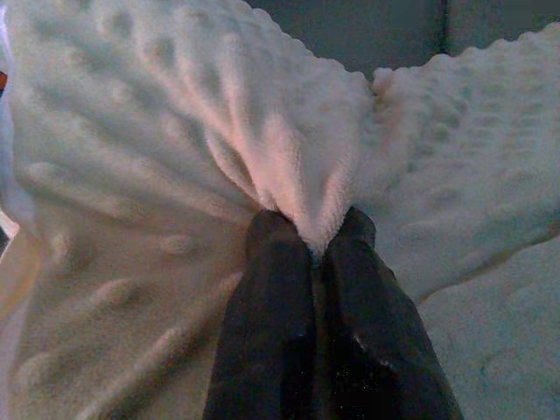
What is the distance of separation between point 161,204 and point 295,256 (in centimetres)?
4.6

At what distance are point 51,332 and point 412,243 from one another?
90mm

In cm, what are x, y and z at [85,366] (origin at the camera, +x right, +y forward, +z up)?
(-4.0, 7.1, -3.1)

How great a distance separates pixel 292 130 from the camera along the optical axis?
97mm

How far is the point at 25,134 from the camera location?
9.9 cm

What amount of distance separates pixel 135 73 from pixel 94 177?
0.118ft

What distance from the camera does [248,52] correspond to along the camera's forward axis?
0.11 metres

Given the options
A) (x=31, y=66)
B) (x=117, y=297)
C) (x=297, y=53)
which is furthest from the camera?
(x=297, y=53)

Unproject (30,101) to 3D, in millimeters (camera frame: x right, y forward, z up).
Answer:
(-74, 102, 31)

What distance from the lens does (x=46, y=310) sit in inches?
2.99

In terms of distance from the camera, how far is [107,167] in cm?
10.0

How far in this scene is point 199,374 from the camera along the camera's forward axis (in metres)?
0.07

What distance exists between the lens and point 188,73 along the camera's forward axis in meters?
0.11

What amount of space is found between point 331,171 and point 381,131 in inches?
1.78

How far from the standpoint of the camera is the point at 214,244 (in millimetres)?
96

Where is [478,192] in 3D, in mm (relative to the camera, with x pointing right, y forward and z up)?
(59, 108, 6)

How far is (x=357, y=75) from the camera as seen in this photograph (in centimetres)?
14.2

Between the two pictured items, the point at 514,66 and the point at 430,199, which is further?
the point at 514,66

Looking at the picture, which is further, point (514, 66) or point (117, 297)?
point (514, 66)

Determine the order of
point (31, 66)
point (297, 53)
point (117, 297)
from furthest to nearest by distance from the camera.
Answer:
point (297, 53), point (31, 66), point (117, 297)

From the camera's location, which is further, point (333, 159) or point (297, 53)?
point (297, 53)

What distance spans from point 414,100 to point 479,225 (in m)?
0.06
